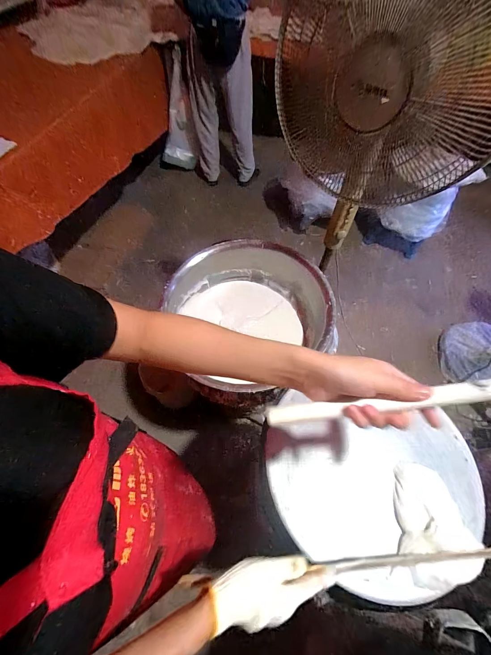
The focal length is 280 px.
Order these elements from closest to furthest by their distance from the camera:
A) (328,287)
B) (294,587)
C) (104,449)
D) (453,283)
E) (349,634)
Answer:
(104,449), (294,587), (328,287), (349,634), (453,283)

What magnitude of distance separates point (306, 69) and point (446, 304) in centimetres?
166.4

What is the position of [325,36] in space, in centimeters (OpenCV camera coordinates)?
(16.4, -59.8, 57.1)

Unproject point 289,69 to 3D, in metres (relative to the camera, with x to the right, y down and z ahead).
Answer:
(0.106, -0.625, 0.673)

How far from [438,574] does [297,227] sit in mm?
1842

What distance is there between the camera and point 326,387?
29.5 cm

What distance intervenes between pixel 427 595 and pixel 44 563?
0.52 metres

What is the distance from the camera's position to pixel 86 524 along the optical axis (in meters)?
0.23

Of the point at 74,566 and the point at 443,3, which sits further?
the point at 443,3

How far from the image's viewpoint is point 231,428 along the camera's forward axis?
1361mm

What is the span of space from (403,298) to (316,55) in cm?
162.0

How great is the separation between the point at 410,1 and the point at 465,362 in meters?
1.51

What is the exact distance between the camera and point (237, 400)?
0.86m

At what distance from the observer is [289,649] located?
3.166ft

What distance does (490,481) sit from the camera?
0.82 metres

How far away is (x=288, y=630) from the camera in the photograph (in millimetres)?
1006

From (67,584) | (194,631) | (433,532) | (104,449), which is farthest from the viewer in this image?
(433,532)

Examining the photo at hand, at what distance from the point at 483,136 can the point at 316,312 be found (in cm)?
56.3

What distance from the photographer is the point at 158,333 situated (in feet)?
1.10

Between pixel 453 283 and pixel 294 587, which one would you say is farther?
pixel 453 283

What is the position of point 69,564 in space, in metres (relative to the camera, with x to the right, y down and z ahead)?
(-0.131, 0.178, 0.208)

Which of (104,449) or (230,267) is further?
(230,267)

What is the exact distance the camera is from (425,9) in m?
0.65
